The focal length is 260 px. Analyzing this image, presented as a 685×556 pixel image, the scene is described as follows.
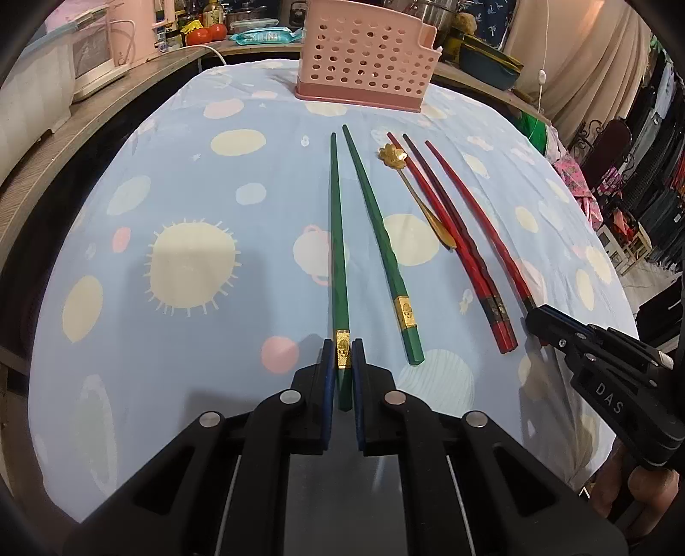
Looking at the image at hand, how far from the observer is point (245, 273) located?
0.478 ft

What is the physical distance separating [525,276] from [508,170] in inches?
7.15

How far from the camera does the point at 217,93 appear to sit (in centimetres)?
26.9

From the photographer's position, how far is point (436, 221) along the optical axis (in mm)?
194

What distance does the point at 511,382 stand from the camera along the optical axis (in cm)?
13.5

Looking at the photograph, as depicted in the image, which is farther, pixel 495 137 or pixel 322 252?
pixel 495 137

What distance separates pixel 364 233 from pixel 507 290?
11.7 cm

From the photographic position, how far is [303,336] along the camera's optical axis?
13.3cm

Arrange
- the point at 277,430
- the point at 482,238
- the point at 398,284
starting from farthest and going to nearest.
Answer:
the point at 482,238 > the point at 398,284 > the point at 277,430

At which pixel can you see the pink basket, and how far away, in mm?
(364, 56), 239 mm

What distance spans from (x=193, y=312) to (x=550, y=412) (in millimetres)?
244

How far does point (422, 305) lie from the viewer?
0.155 m

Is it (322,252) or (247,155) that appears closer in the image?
(322,252)

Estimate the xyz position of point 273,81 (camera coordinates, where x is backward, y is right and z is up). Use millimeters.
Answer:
(-308, -106, 298)

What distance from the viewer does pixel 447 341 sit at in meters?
0.145

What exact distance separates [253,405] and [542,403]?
0.186 metres

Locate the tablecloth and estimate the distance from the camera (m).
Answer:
(193, 171), 0.183 m

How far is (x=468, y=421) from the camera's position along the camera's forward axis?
63 mm

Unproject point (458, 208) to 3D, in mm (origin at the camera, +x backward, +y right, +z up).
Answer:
(-210, 101, 61)
